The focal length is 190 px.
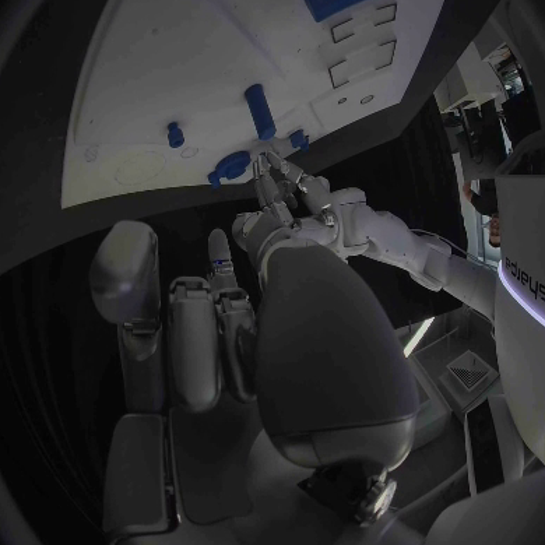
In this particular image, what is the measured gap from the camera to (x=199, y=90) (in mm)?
105

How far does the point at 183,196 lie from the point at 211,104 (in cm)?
25.7

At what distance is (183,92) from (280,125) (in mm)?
161

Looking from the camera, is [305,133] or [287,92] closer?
[287,92]

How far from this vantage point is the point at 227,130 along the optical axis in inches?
7.26

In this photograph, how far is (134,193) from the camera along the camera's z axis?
21.7 centimetres

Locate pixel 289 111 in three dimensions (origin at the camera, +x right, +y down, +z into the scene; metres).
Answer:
(0.023, -0.163, 0.204)

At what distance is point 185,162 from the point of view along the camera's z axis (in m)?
0.218

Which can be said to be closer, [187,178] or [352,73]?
[352,73]

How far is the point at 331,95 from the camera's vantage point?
0.191 meters

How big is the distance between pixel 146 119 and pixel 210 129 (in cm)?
7.4

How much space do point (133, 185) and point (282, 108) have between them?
0.666 ft

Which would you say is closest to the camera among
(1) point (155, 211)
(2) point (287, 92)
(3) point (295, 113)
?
(2) point (287, 92)

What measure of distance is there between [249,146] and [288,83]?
121 mm

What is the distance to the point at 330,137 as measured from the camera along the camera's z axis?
0.365 meters

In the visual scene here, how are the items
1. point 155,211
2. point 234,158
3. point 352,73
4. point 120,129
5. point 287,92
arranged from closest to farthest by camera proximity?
point 120,129, point 352,73, point 287,92, point 234,158, point 155,211

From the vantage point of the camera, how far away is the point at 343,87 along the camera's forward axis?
177 mm

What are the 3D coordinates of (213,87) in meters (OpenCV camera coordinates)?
(-0.043, -0.110, 0.109)

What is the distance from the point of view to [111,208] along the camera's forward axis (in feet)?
0.694

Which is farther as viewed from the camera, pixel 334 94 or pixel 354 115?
pixel 354 115

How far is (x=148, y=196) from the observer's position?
0.253 metres

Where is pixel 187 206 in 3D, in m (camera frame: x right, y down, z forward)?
(-0.207, -0.132, 0.425)

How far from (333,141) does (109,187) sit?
0.445 metres
